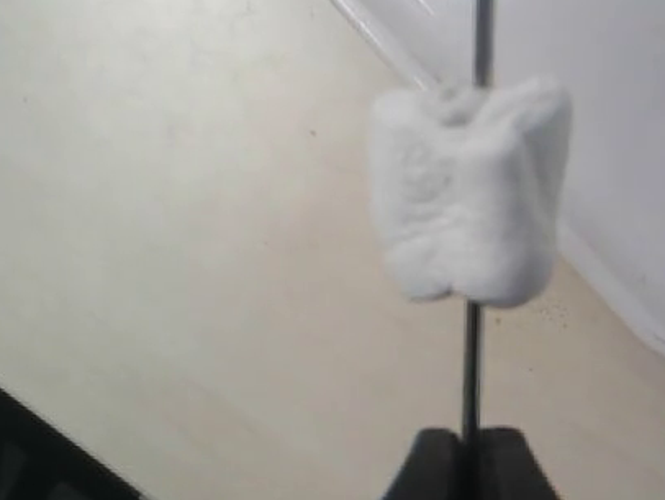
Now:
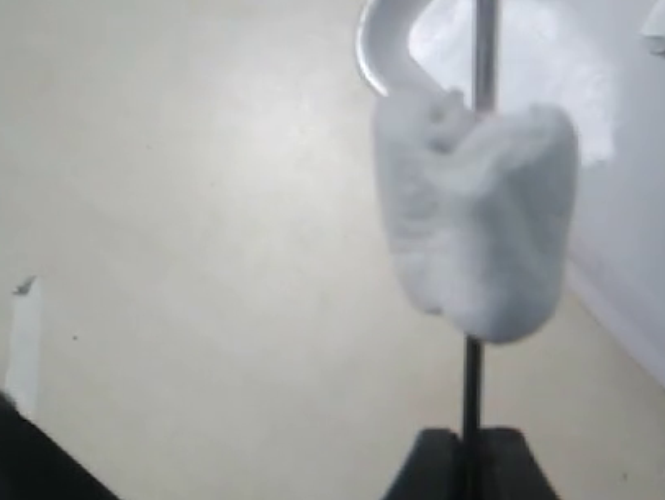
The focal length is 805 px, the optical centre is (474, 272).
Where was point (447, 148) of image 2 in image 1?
moved
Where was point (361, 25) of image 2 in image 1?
out of view
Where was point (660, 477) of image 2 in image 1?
[534, 323]
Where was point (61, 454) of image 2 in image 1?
out of view
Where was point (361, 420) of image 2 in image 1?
[219, 264]
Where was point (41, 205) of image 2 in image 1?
out of view
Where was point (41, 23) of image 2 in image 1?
out of view
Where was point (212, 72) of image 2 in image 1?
out of view
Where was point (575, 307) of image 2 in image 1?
hidden
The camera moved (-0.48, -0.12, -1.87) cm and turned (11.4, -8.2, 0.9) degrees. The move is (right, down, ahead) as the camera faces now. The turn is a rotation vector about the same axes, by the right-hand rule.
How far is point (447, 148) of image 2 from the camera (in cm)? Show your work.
Same point in image 1: it moved, so can't triangulate
Depth ≈ 9.8 cm
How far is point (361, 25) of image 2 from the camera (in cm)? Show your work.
Same point in image 1: out of view, so can't triangulate
Depth ≈ 32.7 cm
